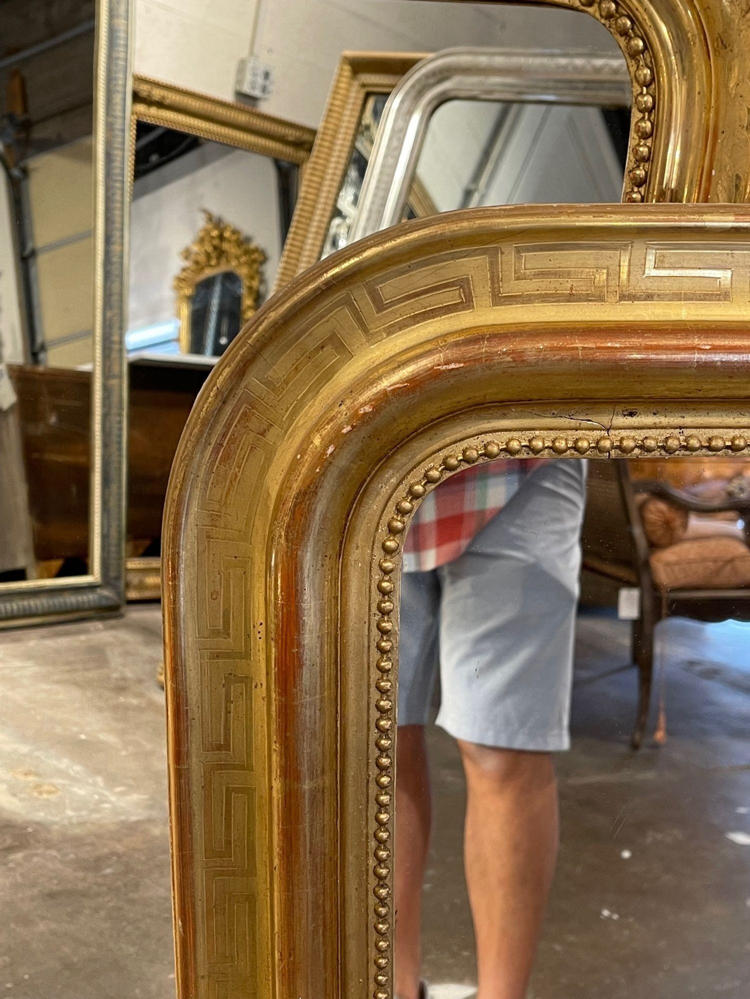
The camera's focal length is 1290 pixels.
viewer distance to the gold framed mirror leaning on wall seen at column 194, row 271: 11.0 feet
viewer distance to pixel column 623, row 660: 4.2 feet
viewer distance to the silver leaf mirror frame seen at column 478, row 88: 7.5 feet
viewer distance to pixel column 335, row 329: 4.0 feet
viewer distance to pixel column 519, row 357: 4.0 feet
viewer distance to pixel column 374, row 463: 4.1 feet
